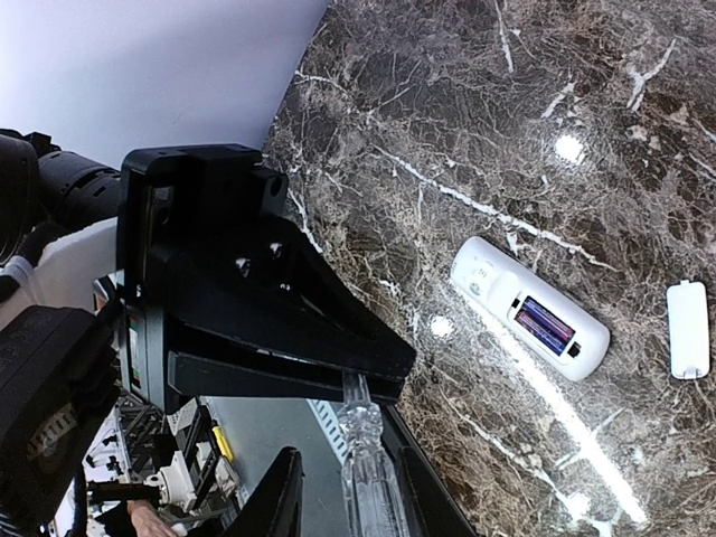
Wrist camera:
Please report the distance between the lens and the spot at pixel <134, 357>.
0.126m

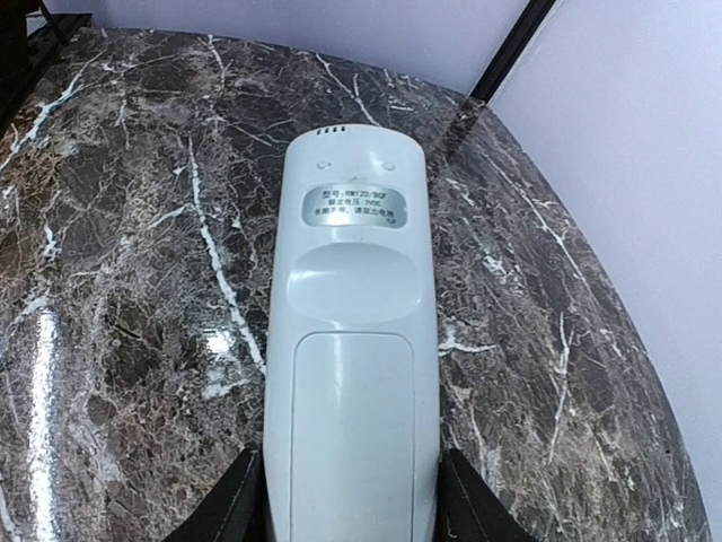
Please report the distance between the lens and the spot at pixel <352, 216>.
0.098m

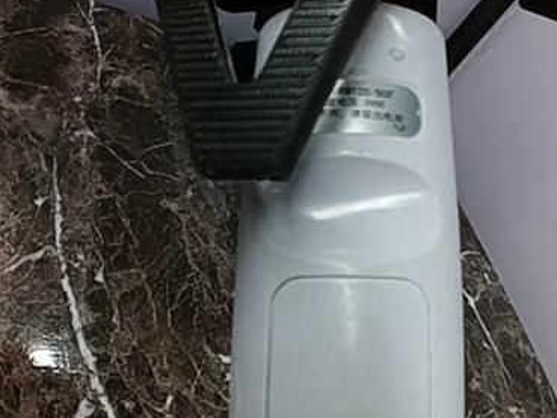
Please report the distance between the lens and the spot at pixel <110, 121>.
0.436m

